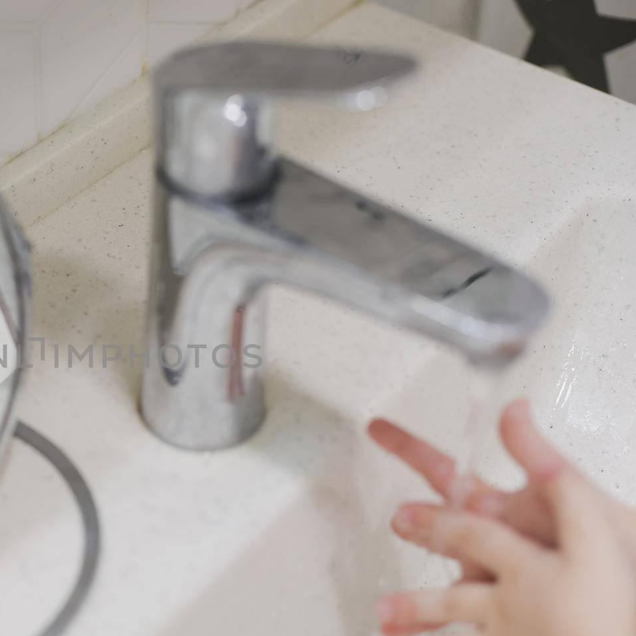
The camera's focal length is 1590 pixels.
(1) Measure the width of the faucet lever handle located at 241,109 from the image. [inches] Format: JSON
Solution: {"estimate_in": 1.8}
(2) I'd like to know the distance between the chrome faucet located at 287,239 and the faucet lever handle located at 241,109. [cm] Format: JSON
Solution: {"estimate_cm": 4.4}
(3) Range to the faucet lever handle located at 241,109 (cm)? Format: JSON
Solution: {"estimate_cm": 50.4}
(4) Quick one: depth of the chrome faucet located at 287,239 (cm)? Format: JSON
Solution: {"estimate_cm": 51.2}
